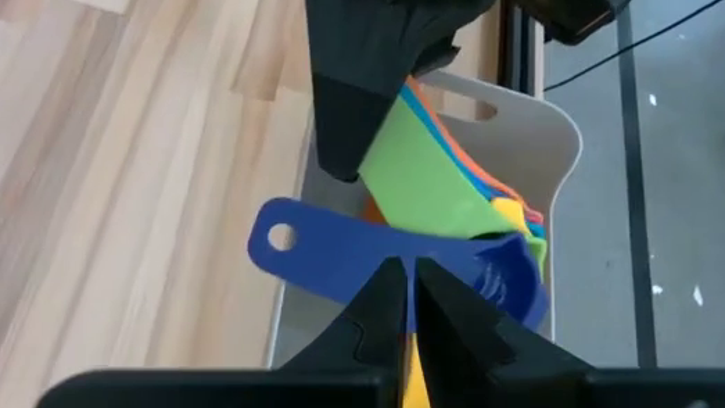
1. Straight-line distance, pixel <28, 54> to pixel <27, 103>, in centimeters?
3.0 centimeters
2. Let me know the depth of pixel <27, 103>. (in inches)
9.7 inches
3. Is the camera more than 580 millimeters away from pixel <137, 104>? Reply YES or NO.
NO
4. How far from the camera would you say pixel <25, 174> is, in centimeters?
23.7 centimeters
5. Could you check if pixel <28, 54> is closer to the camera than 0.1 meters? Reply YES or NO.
NO
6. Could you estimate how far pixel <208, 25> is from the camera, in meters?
0.294 meters
